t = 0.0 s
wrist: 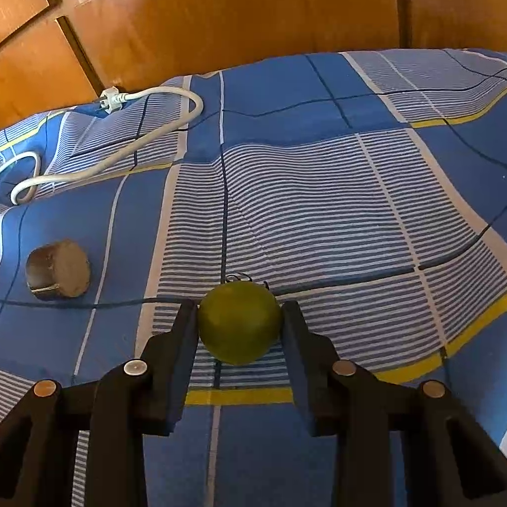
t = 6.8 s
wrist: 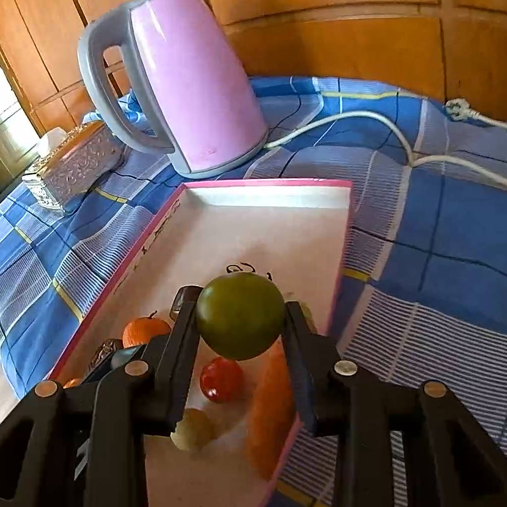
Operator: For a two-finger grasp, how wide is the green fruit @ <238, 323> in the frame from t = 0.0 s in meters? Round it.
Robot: 0.03 metres.
